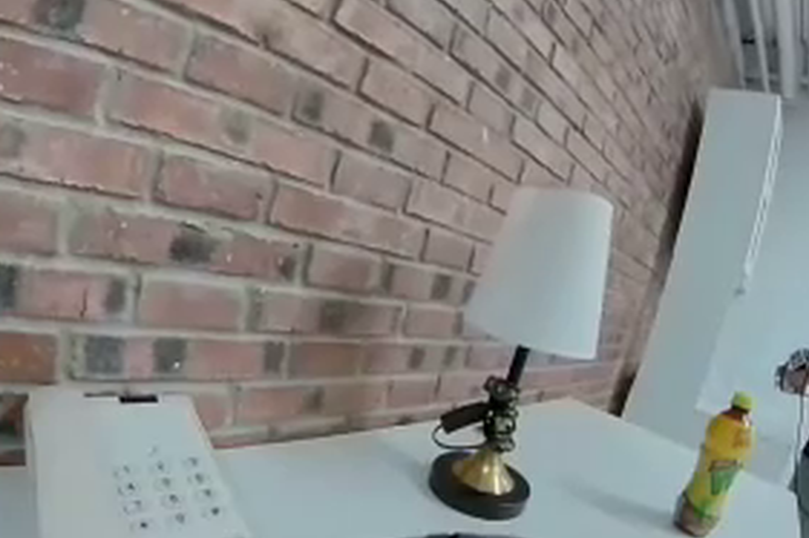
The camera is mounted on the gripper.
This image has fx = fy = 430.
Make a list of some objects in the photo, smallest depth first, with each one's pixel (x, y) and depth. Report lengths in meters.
table lamp: [542, 283], 0.441 m
yellow drink bottle: [729, 438], 0.523 m

